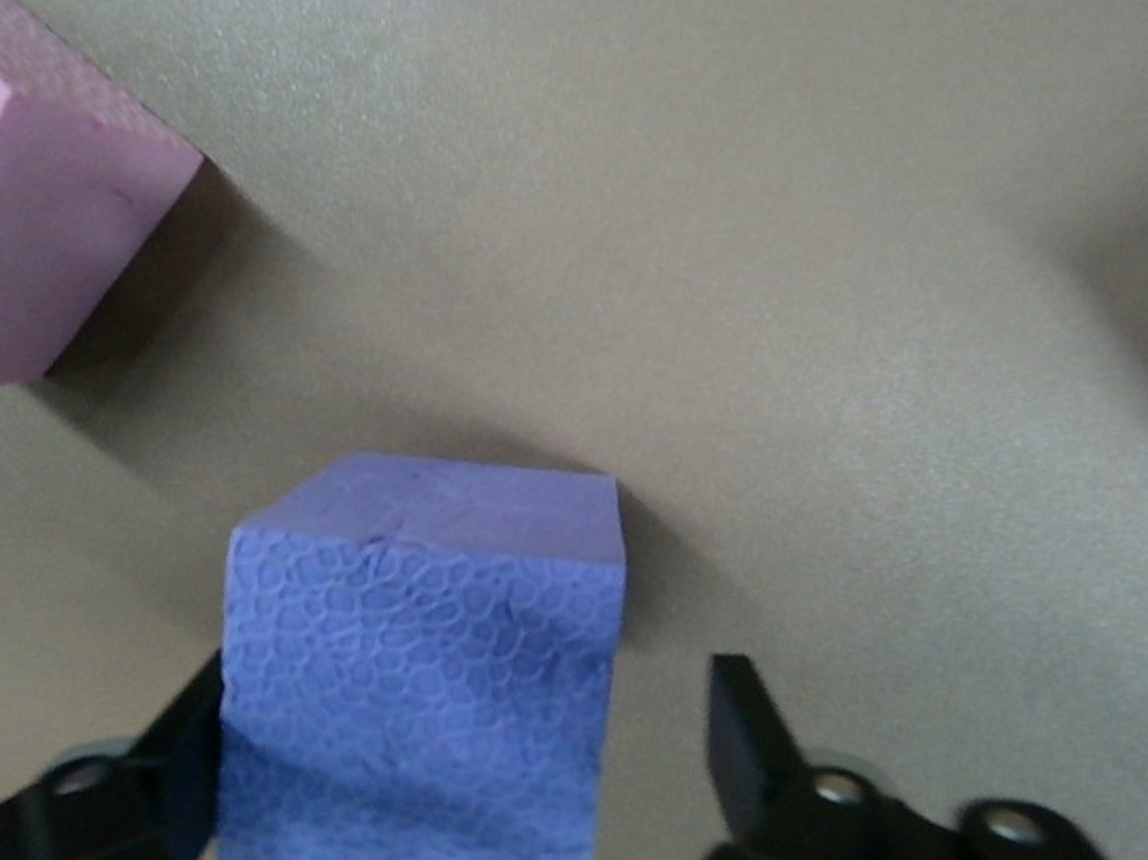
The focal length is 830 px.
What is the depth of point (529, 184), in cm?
17.3
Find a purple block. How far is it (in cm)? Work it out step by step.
Pixel: (424, 607)
Edge pixels: (225, 665), (608, 684)
Apparent size = √((608 − 225)² + (684 − 665)²) = 383 px
Actual size ≈ 5.6 cm
Distance from the camera = focal length × actual size ÷ apparent size = 830 × 5.6 ÷ 383 = 12.1 cm
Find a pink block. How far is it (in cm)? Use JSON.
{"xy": [11, 177], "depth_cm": 12.8}
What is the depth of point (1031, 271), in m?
0.168
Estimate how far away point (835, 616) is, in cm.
17.8
